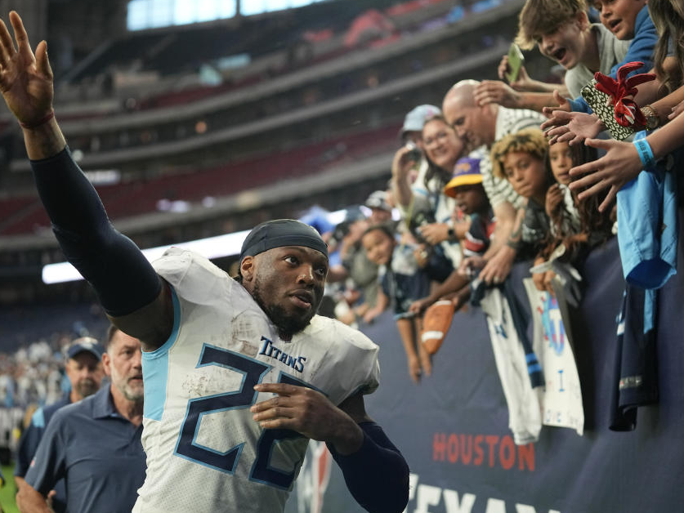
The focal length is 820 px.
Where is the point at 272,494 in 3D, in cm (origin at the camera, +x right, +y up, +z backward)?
(-21, -72, -250)

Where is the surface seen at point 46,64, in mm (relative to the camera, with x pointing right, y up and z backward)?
(-742, 482, -2068)

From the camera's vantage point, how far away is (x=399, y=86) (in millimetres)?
28286

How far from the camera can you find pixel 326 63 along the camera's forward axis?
32.6 meters

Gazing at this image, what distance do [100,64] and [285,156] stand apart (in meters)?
16.0

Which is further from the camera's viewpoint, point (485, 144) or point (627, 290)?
point (485, 144)

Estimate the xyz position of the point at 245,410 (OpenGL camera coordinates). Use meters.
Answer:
(-0.29, -0.46, -2.45)

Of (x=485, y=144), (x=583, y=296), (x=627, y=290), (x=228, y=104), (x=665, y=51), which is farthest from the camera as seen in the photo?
(x=228, y=104)

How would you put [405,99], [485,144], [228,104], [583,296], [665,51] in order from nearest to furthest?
[665,51]
[583,296]
[485,144]
[405,99]
[228,104]

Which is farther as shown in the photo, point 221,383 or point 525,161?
point 525,161

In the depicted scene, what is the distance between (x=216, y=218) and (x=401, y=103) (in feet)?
29.1

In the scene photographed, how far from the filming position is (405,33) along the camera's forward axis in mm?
32017

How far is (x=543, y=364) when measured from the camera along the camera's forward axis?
4.53 meters

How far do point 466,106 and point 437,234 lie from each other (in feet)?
3.19

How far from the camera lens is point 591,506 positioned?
12.7ft

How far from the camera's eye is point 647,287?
120 inches

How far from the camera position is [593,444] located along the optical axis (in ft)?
13.0

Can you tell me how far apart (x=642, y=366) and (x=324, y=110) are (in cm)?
2934

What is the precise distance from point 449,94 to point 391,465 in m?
3.15

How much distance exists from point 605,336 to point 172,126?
37.1 m

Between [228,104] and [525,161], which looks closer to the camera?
[525,161]

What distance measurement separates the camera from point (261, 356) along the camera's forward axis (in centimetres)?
252

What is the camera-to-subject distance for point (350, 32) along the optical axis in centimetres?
3552
